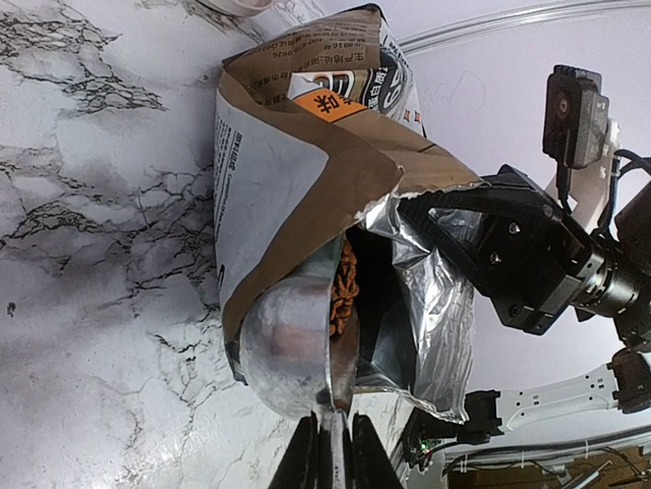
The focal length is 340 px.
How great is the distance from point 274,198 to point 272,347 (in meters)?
0.062

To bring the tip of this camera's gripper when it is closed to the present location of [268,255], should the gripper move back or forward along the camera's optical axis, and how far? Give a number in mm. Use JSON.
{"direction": "forward", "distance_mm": 33}

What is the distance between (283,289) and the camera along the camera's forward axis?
111 mm

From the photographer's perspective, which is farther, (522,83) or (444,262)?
(522,83)

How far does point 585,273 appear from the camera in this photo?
0.146 metres

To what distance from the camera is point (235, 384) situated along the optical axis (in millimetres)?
196

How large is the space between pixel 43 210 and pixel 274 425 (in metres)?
0.195

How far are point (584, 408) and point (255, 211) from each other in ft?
1.698

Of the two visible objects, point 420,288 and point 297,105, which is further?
point 420,288

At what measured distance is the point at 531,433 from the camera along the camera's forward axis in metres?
0.646

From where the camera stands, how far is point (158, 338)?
155mm

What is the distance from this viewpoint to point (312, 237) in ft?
0.379

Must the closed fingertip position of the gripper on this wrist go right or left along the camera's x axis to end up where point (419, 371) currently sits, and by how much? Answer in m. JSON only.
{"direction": "right", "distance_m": 0.053}

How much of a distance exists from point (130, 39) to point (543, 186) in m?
0.742

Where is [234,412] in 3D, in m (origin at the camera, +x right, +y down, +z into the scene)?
(-0.060, 0.098, 0.189)

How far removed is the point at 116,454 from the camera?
115mm

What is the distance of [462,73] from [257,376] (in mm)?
799

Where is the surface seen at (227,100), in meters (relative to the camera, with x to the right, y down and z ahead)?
(-0.057, -0.083, 0.171)

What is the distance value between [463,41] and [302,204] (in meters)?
0.796

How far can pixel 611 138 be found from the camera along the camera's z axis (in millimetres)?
134

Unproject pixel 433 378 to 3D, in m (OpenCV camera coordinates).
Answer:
(0.063, 0.078, 0.195)

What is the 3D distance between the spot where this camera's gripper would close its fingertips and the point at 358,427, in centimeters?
1.5

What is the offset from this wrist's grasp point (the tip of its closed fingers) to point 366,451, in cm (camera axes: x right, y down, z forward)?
(0.7, -0.6, -2.2)

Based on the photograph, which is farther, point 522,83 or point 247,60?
point 522,83

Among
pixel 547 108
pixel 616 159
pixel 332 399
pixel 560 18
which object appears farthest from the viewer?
pixel 560 18

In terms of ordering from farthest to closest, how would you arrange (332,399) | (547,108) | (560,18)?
(560,18), (547,108), (332,399)

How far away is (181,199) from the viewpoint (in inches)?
7.37
